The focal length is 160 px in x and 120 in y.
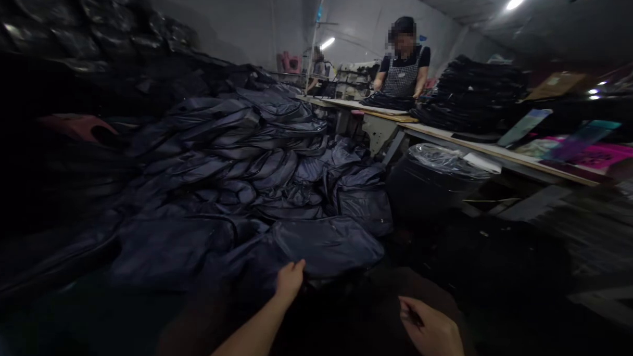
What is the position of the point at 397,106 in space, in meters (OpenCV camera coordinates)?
(0.626, -0.722, 1.222)

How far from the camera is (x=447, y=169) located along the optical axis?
70.2 centimetres

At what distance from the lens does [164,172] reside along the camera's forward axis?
1131 millimetres

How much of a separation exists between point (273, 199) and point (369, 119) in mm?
1015

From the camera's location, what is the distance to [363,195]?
1.047 metres

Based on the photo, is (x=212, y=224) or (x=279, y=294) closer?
(x=279, y=294)

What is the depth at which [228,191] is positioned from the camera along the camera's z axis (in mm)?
1063

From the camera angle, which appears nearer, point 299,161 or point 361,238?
point 361,238

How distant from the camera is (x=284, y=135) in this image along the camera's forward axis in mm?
1091

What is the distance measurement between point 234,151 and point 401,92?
1.569 metres

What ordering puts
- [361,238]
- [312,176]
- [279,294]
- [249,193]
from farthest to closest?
[312,176] > [249,193] > [361,238] > [279,294]

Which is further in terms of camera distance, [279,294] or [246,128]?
[246,128]

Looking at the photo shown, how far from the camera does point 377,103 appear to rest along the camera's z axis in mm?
1230

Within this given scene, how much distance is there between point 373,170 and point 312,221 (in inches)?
24.78

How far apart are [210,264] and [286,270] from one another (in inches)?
15.59

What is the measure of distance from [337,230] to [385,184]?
527 mm

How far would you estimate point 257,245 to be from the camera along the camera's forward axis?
0.614 meters

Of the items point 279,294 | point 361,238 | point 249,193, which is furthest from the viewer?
point 249,193

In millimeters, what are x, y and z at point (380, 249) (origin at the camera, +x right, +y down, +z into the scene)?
(280, 415, 702)

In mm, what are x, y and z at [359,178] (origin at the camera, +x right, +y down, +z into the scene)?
(281, 8, 1056)

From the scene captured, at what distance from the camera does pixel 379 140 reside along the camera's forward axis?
3.930 ft

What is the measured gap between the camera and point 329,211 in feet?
3.651

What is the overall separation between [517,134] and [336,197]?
36.34 inches
